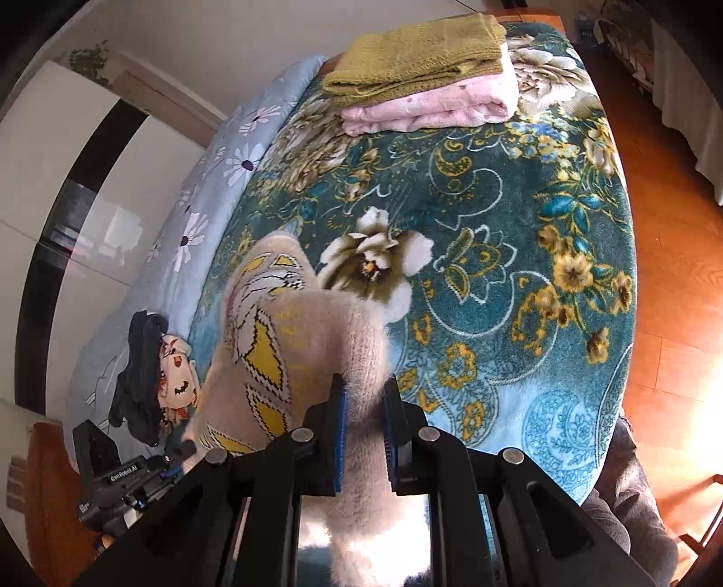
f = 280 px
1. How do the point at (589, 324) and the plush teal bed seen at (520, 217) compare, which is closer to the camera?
the point at (589, 324)
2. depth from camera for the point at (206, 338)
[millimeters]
roughly 519 millimeters
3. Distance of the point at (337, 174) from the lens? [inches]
roughly 16.5 inches
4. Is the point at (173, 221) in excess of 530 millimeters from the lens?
yes
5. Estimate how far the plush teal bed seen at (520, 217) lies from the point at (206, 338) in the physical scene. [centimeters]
roughly 58.3 centimeters
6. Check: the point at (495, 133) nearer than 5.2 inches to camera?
no
